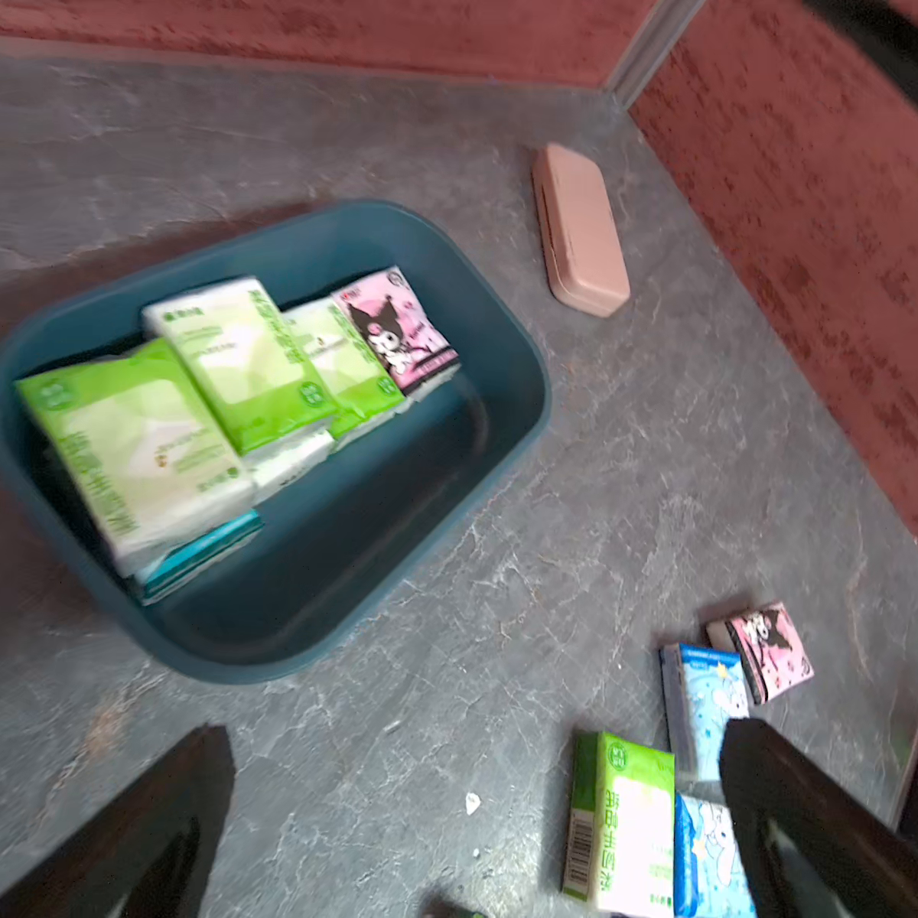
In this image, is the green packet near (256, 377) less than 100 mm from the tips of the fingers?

No.

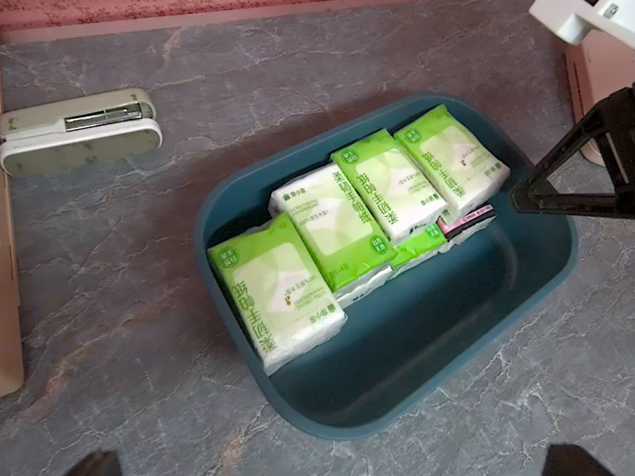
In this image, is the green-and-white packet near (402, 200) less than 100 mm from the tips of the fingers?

No.

